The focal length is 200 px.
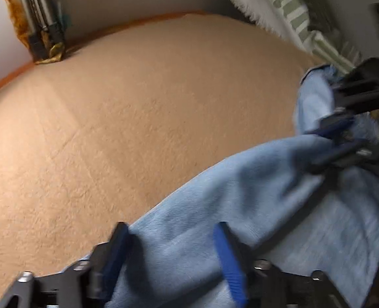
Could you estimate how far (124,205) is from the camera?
0.460 ft

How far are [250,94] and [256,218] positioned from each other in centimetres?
16.8

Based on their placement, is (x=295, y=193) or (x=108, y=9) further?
(x=108, y=9)

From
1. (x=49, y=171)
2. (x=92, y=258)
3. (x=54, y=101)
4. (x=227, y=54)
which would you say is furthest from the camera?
(x=227, y=54)

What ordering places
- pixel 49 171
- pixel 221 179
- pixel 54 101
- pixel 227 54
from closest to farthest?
pixel 221 179 < pixel 49 171 < pixel 54 101 < pixel 227 54

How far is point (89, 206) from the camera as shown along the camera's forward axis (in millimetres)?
136

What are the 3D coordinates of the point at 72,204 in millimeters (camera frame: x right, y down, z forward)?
(-91, 38, 135)

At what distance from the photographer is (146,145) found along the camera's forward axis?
17.5 centimetres

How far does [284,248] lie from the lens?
11.6 cm

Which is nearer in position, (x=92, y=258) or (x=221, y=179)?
(x=92, y=258)

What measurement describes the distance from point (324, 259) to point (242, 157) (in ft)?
0.332

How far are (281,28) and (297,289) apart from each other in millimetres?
634

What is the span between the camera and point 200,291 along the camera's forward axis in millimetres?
97

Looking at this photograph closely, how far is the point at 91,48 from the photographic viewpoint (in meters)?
0.312

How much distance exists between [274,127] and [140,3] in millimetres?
488

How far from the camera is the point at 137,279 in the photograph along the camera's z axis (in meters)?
0.093

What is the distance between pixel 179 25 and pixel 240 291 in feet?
1.614

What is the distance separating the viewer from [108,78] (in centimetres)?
24.1

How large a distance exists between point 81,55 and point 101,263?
0.351 meters

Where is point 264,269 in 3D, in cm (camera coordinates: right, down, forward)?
(3.3, 4.7, 7.0)

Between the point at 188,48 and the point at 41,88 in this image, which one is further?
the point at 188,48

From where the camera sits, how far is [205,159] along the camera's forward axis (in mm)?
171

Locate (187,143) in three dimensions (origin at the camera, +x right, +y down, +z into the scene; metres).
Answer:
(-0.002, -0.010, 0.180)
